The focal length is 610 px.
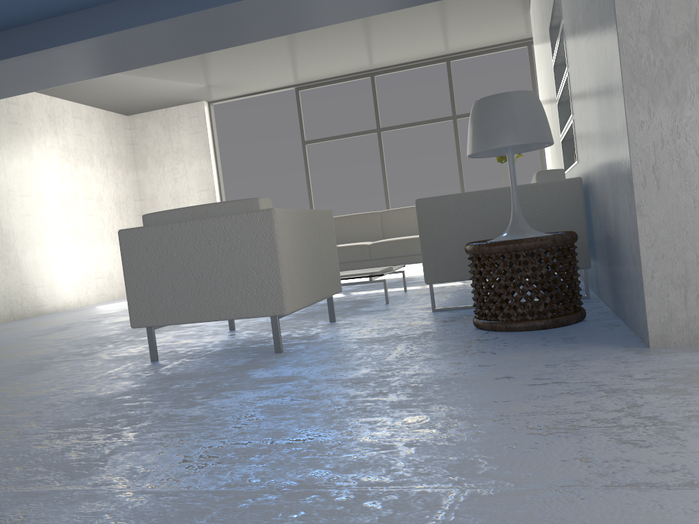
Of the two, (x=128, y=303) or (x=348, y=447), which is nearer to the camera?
(x=348, y=447)

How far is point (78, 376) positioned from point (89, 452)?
3.81 ft

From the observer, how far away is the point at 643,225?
180 centimetres

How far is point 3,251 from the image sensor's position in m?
6.20

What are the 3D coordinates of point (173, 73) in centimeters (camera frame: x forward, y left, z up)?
(678, 198, 211)

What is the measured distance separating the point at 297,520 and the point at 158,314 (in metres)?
1.82

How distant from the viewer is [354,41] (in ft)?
21.1

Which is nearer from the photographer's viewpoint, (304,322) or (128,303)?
(128,303)

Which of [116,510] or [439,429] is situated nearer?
[116,510]

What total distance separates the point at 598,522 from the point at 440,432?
0.48 metres

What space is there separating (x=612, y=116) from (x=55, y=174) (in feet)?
21.7

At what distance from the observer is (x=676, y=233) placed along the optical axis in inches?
69.9

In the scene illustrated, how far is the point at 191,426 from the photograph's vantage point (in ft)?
5.16

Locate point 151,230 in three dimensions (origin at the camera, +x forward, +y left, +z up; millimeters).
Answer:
(2597, 851, 136)

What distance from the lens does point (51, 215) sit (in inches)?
271

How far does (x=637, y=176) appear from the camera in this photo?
5.87ft

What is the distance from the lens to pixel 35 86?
2.95 ft

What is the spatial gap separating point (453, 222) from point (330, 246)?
633 millimetres

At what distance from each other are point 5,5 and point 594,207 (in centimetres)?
255

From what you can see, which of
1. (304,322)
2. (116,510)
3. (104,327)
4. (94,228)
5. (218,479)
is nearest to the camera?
(116,510)

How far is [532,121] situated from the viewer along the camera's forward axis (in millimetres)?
2335

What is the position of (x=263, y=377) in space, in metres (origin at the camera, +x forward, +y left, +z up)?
(2.06, 0.29, -0.39)

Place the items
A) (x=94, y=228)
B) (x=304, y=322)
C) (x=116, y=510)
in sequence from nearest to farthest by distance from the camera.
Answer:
(x=116, y=510), (x=304, y=322), (x=94, y=228)
